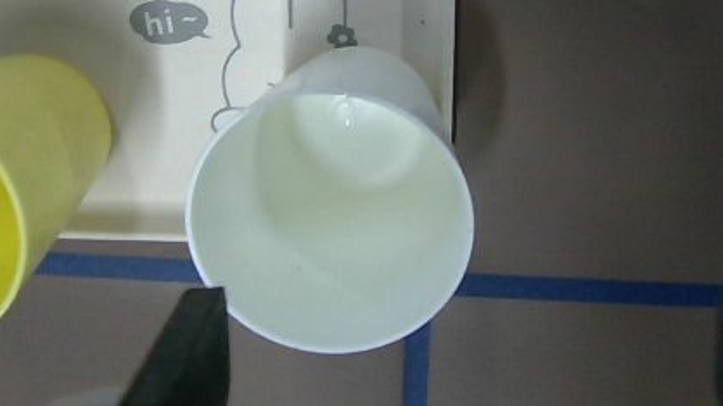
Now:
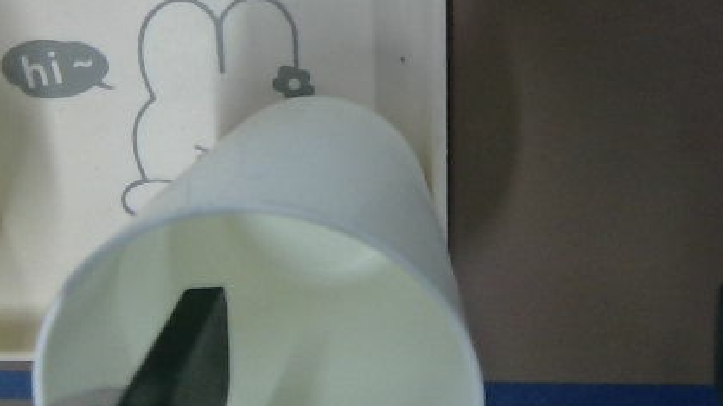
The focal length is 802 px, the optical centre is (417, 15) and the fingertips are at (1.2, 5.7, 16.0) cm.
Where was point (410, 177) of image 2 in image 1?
[427, 105]
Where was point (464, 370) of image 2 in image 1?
[465, 221]
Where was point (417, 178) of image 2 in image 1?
[432, 107]
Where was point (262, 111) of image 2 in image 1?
[317, 57]
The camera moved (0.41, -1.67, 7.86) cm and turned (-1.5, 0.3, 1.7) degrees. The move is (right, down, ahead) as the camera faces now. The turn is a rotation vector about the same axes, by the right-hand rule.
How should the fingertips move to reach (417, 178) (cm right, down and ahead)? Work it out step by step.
Same point in image 1: (432, 107)
Lens distortion: small
With the camera's turn undone = (432, 107) rotated by (1.5, -0.3, -1.7) degrees = (430, 85)
Shift in y = 85 - 178 = -93 px
Pixels from centre = 85 - 15 = 70 px
Depth = (focal length · move down - pixels from centre · move ahead) / shift = (802 · (-1.67) - 70 · 7.86) / (-93) = (-1339.34 - 550.2) / (-93) = -1889.54 / (-93) = 20.3 cm
Right of the camera = (x - centre x) · depth / focal length = (417 - 417) · 20.3 / 802 = 0.0 cm
Down from the camera = (y - centre y) · depth / focal length = (178 - 15) · 20.3 / 802 = 4.1 cm
From the fingertips = (right, down, depth) - fingertips = (0.0, 4.1, 20.3) - (1.2, 5.7, 16.0) = (-1.2, -1.6, 4.3) cm
Would closing now pinch that exact spot? no
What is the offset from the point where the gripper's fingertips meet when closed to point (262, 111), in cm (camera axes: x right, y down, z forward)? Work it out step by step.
Same point in image 1: (317, 57)
Lens distortion: small
With the camera's turn undone = (317, 57) rotated by (1.5, -0.3, -1.7) degrees = (314, 39)
Shift in y = 39 - 111 = -72 px
Pixels from centre = 39 - 15 = 24 px
Depth = (focal length · move down - pixels from centre · move ahead) / shift = (802 · (-1.67) - 24 · 7.86) / (-72) = (-1339.34 - 188.64) / (-72) = -1527.98 / (-72) = 21.2 cm
Right of the camera = (x - centre x) · depth / focal length = (262 - 417) · 21.2 / 802 = -4.1 cm
Down from the camera = (y - centre y) · depth / focal length = (111 - 15) · 21.2 / 802 = 2.5 cm
From the fingertips = (right, down, depth) - fingertips = (-4.1, 2.5, 21.2) - (1.2, 5.7, 16.0) = (-5.3, -3.2, 5.2) cm
Would closing now pinch that exact spot? no
